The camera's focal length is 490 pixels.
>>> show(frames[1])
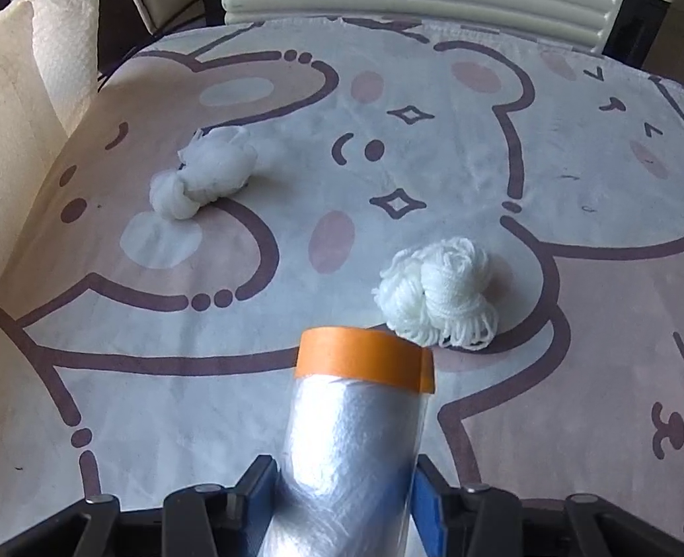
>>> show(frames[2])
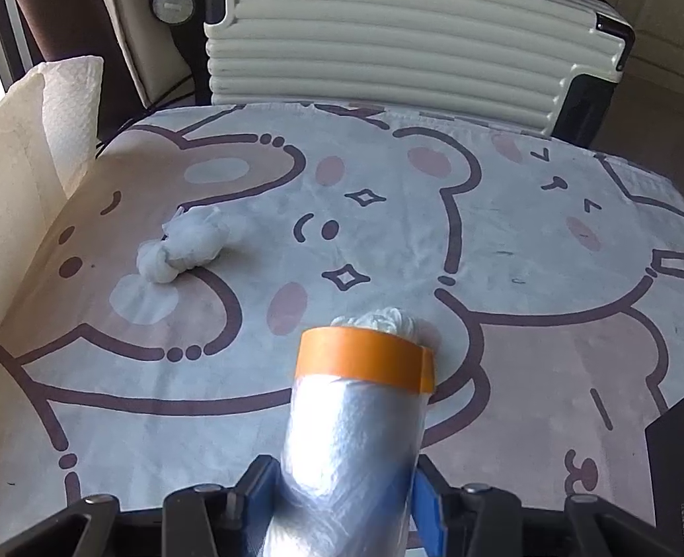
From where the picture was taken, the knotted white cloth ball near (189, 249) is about 37.3 centimeters away.
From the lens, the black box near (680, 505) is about 25.1 centimeters away.
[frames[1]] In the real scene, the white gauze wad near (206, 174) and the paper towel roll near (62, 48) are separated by 22.4 centimeters, point to point.
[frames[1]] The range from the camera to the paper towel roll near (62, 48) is 36.2 centimeters.
